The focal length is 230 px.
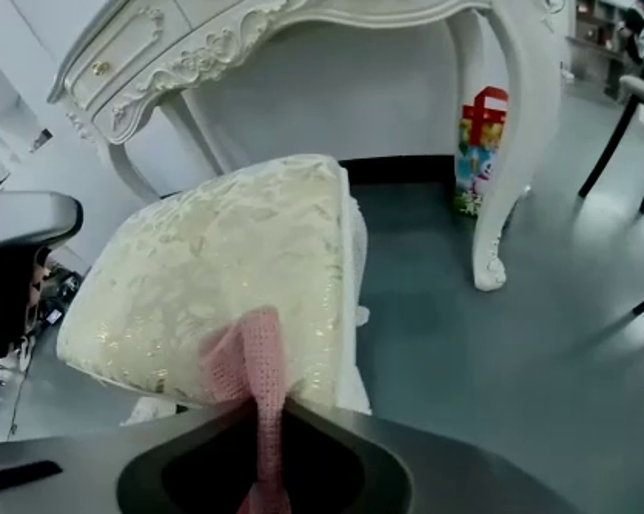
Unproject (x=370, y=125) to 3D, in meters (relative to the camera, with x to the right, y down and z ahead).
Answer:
(0.168, -0.432, 0.735)

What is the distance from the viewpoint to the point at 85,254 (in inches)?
31.17

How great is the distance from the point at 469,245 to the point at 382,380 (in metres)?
0.435

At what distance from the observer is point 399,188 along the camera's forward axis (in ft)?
2.778

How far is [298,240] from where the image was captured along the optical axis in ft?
0.500

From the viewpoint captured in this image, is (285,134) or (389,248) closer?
(389,248)

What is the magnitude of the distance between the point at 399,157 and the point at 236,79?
615mm

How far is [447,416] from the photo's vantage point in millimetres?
378

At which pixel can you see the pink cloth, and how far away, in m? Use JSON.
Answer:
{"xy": [265, 365], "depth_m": 0.089}

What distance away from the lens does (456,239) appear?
0.642 metres

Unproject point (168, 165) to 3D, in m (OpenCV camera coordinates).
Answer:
(-0.768, -0.502, 1.015)

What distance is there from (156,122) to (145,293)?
3.575 ft

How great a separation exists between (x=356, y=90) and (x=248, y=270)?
0.747 metres

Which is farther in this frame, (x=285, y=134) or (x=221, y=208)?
(x=285, y=134)

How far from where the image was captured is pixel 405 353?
480mm

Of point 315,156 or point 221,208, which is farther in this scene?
point 315,156

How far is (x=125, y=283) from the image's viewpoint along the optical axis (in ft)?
0.567

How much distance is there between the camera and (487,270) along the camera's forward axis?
0.485 meters
